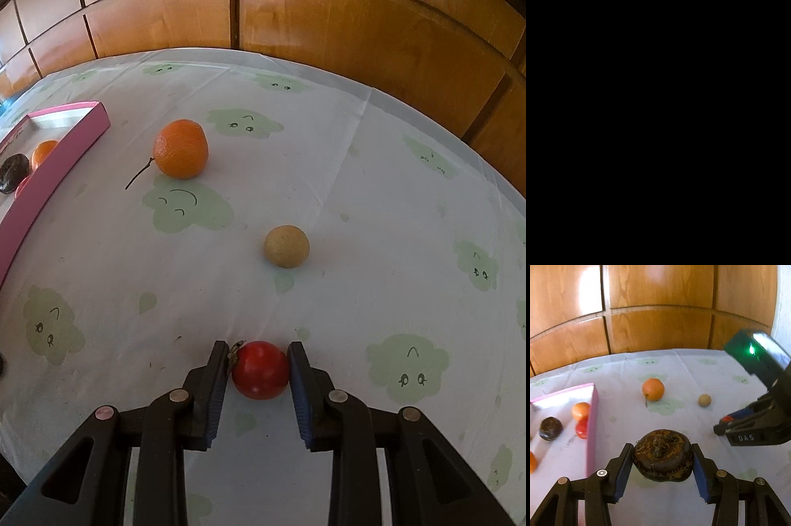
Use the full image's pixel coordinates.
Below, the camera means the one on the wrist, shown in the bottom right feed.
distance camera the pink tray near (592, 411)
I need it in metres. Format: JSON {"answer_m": 0.200}
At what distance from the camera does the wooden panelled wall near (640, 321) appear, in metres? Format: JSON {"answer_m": 0.429}
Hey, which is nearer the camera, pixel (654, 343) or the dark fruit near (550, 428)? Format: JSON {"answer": "dark fruit near (550, 428)"}
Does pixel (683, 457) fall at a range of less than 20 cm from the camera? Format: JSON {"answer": true}
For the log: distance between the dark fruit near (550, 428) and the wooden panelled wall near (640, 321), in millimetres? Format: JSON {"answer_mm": 421}
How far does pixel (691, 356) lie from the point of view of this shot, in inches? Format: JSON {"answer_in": 17.4}
